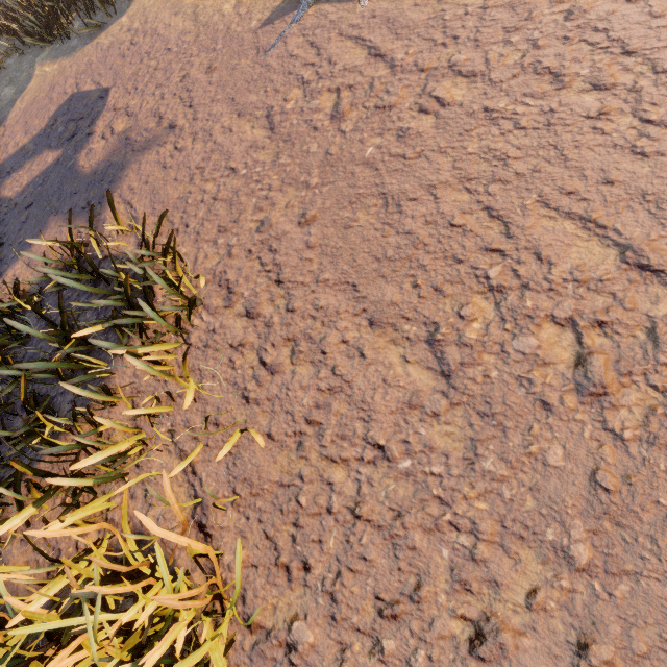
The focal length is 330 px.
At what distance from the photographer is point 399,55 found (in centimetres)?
526

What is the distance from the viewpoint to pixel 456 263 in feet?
12.1

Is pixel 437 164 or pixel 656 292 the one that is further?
pixel 437 164

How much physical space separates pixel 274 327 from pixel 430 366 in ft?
6.31

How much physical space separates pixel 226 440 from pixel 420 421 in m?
2.14

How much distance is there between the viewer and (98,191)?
22.0 feet

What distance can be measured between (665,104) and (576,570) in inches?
187

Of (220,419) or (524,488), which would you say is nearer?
(524,488)

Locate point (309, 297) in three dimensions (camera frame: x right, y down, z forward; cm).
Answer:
(-30, -45, 415)

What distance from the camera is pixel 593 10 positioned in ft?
14.3

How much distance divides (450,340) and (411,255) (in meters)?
1.15

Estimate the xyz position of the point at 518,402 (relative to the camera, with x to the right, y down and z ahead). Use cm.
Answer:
(167, 63, 301)

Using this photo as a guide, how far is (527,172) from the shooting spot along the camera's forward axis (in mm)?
3844

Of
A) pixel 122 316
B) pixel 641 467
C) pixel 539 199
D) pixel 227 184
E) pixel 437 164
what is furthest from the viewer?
pixel 227 184

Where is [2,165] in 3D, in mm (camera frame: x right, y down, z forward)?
(-8534, -4341, 8602)

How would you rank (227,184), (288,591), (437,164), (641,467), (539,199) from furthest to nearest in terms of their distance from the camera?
(227,184) → (437,164) → (539,199) → (288,591) → (641,467)

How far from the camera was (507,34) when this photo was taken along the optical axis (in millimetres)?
4691

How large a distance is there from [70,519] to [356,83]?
691cm

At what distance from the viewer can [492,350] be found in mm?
3246

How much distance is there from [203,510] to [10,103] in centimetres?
1345

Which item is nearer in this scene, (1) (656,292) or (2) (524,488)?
(2) (524,488)

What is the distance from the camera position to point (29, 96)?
9.60 meters

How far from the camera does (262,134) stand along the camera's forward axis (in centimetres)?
570
